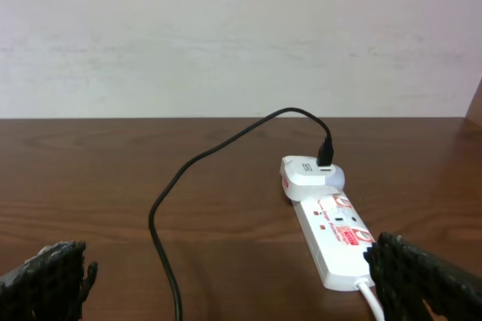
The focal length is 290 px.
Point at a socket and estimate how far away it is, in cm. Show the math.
Position in the image: (339, 236)
Edge pixels: (311, 251), (367, 229)
Apparent size = √((367 − 311)² + (251 − 229)²) = 60 px
Actual size ≈ 6.5 cm
Depth = focal length × actual size ÷ apparent size = 290 × 6.5 ÷ 60 = 31.4 cm
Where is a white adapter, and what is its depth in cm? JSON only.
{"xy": [307, 174], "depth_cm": 33.7}
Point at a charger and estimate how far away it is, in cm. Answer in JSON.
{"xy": [203, 155], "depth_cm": 48.0}
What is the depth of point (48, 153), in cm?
48.8
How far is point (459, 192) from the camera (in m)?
0.40
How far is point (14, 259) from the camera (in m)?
0.30
